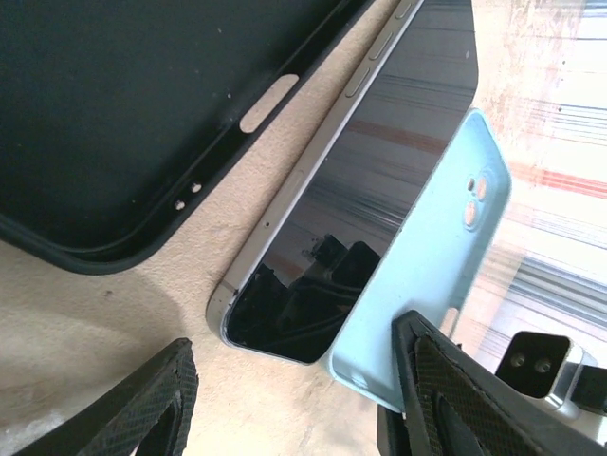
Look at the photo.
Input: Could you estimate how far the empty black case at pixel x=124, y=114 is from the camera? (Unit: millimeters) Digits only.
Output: 65
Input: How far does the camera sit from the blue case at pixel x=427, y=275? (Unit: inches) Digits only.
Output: 7.8
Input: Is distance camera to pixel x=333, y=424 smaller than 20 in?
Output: yes
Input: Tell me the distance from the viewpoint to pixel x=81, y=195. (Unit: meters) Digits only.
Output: 0.064
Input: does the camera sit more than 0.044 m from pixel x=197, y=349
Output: yes
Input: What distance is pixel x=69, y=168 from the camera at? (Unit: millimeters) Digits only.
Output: 61
